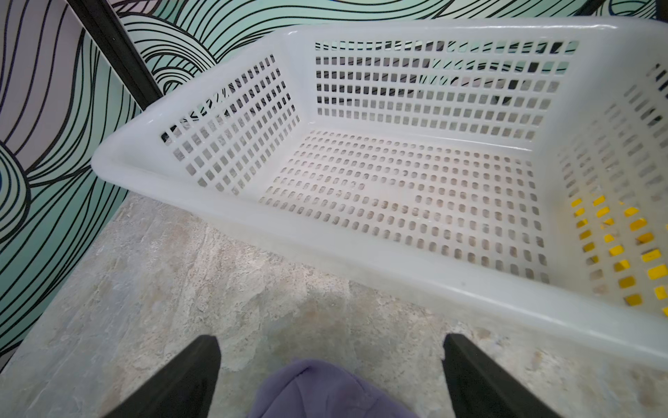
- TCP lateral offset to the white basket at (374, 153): Right: 51 mm
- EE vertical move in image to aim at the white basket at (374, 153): Up
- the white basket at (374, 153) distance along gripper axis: 210 mm
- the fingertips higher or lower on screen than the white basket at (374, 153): Lower
